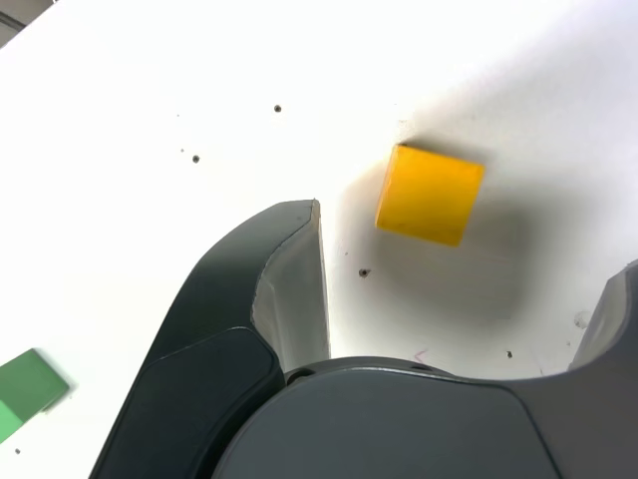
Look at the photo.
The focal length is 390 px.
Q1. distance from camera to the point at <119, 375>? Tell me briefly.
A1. That's 280 mm.

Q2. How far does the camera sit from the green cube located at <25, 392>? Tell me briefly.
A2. 266 mm, roughly.

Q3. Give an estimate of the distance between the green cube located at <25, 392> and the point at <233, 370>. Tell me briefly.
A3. Just about 285 mm.

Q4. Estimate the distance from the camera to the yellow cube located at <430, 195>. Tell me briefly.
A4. Its depth is about 185 mm.

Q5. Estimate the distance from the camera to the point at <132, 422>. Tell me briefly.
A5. That's 61 mm.

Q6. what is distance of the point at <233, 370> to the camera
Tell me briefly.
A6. Roughly 67 mm from the viewpoint.

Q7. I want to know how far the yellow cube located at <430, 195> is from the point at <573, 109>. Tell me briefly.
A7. Looks like 91 mm.

